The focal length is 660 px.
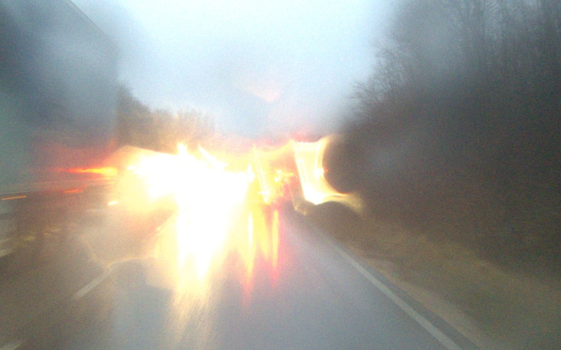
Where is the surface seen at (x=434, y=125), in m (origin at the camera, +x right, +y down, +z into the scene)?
(7.78, -2.42, 33.81)

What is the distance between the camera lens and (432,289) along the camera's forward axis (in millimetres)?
9046

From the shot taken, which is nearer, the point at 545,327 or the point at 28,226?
the point at 545,327

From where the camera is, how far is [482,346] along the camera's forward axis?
6.32 metres

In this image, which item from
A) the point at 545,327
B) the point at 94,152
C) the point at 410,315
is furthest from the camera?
the point at 94,152

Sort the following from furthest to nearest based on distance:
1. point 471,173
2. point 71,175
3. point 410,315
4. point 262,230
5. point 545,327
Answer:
point 262,230 → point 471,173 → point 71,175 → point 410,315 → point 545,327

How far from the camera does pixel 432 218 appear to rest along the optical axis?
79.5 feet

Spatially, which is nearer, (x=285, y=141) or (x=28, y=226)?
(x=28, y=226)

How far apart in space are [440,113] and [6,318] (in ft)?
91.3

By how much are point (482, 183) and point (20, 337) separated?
57.1 feet

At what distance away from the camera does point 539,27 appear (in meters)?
21.8

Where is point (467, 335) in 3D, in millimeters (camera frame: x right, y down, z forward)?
(1865, 1530, 6681)

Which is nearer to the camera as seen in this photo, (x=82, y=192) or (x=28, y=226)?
(x=28, y=226)

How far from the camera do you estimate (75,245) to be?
434 inches

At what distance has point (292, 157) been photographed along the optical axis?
73.5m

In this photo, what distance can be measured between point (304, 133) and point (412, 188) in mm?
44339

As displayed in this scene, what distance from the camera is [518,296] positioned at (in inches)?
312

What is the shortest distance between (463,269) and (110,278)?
16.9ft

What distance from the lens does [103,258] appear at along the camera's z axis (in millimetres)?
10850

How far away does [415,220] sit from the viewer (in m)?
25.6

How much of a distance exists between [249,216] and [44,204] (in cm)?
1975

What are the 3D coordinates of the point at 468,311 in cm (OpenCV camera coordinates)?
(214, 148, 761)

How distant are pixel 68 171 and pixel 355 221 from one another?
10903 mm
